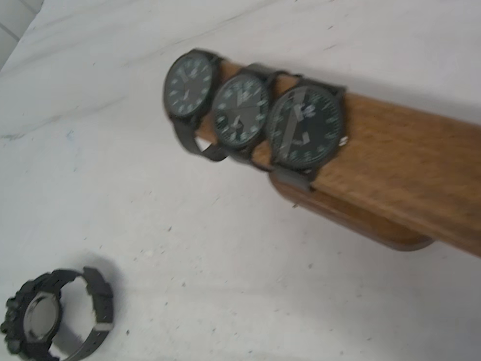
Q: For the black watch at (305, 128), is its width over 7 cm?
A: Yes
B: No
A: B
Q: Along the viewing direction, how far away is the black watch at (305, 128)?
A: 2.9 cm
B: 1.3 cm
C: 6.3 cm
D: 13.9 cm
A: D
